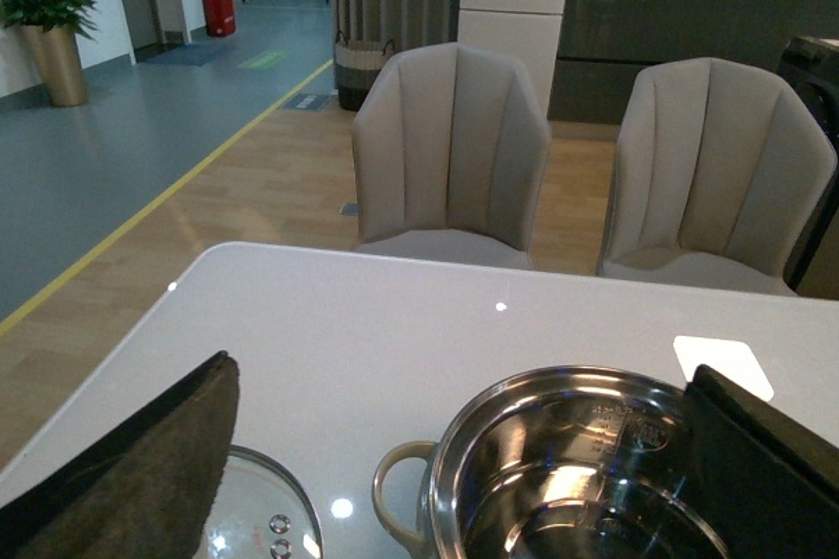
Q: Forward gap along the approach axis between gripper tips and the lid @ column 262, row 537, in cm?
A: 20.2 cm.
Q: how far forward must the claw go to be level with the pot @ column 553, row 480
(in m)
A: 0.202 m.
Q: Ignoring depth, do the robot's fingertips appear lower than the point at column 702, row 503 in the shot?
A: No.
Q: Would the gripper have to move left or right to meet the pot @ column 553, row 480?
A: Right.
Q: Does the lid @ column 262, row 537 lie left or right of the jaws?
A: Left.
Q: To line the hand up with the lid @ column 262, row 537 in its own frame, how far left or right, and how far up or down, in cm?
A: Left: 12.8 cm / down: 35.6 cm.
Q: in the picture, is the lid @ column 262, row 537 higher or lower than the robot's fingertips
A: Lower.
